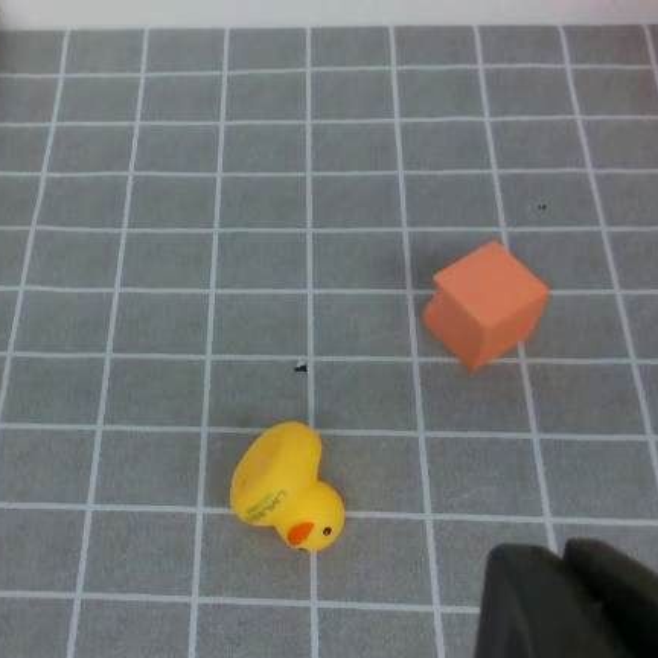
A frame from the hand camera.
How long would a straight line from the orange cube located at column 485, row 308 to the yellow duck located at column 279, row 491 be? 12.9 cm
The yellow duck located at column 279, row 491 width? 4.7 cm
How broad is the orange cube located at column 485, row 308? 4.9 cm
